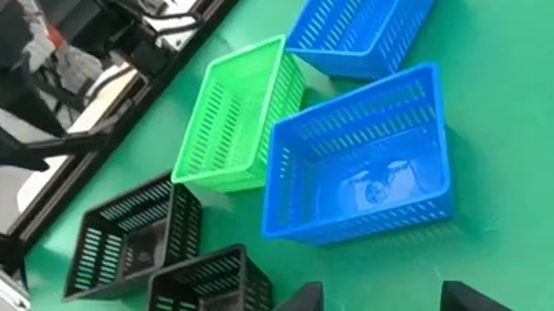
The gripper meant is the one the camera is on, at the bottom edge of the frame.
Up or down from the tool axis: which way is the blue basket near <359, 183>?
It's down.
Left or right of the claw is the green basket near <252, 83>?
Left for the green basket near <252, 83>.
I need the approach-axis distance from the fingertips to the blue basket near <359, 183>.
Approximately 27.9 cm.
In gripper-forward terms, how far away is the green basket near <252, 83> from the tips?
42.5 cm.
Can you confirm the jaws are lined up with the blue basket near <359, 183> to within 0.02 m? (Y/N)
N.
